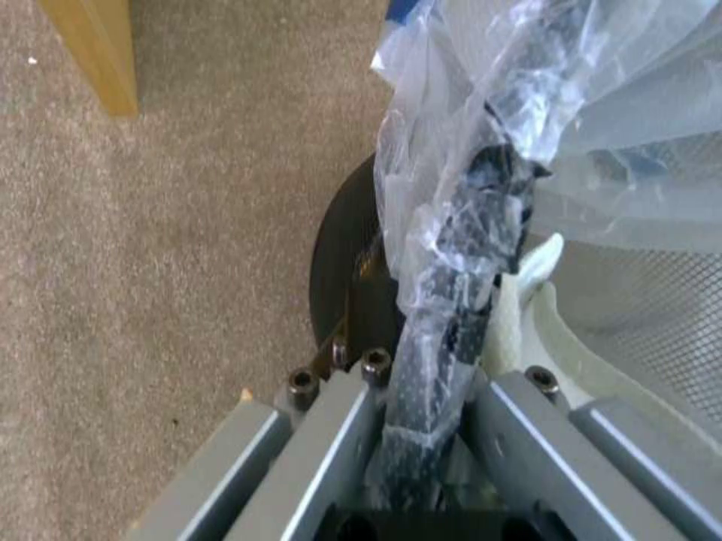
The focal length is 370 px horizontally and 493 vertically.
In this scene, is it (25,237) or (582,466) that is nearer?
(582,466)

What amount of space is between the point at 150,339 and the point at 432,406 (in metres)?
0.310

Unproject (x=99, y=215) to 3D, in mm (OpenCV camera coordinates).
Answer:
(-235, -39, 327)

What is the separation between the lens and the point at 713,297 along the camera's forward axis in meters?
0.188

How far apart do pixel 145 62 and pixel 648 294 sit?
43.4 cm

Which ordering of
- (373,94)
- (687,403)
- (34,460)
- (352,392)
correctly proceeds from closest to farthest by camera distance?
(352,392)
(687,403)
(34,460)
(373,94)

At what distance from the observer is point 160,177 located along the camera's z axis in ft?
1.130

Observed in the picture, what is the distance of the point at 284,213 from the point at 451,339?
0.992ft

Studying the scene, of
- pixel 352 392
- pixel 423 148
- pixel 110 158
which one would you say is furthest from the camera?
pixel 110 158

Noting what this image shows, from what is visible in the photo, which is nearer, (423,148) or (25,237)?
(423,148)

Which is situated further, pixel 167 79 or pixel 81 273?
pixel 167 79

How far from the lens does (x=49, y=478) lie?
11.45 inches

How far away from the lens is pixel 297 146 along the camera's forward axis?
15.21 inches

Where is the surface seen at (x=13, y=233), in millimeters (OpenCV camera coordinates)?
(-294, -25, 306)

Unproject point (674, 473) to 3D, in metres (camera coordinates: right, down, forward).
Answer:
(0.061, 0.029, 0.070)

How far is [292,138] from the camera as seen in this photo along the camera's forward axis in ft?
1.266

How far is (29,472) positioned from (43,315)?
0.308ft

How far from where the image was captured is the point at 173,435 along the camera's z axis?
1.052 ft

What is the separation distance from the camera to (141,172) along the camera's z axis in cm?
34.1

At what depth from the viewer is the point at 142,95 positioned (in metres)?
0.349

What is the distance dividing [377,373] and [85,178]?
34.9cm

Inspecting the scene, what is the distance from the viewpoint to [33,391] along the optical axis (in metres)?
0.296
